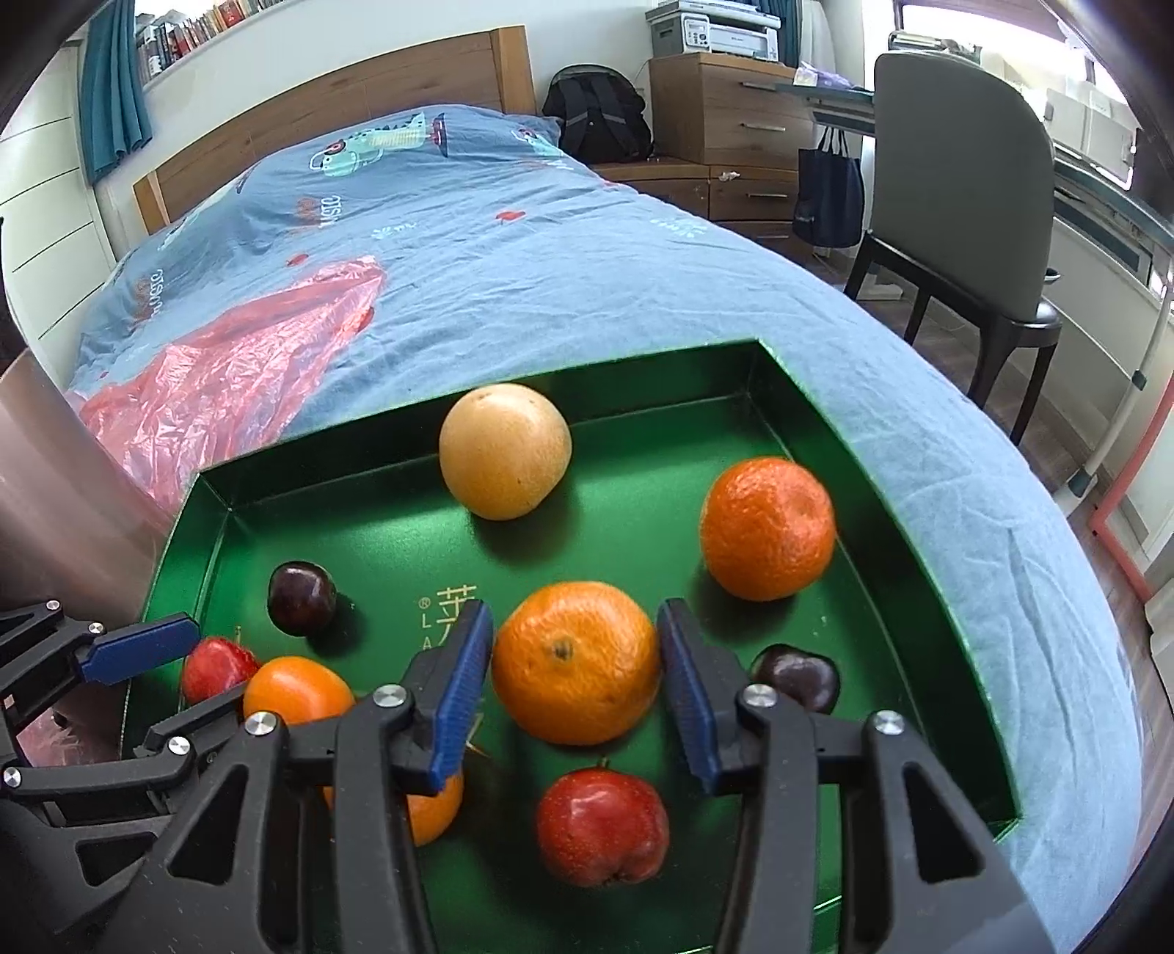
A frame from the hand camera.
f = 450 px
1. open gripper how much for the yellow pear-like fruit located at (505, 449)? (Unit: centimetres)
Approx. 4.9 centimetres.
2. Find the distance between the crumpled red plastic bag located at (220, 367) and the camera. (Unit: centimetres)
Approx. 31.5 centimetres.
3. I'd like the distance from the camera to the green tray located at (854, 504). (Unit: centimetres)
Approx. 13.9 centimetres.
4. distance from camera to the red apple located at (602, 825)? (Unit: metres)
Approx. 0.080 metres.
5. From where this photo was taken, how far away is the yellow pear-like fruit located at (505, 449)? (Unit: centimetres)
Approx. 15.4 centimetres.
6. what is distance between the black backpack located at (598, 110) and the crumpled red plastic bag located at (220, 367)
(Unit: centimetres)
Approx. 141.8 centimetres.
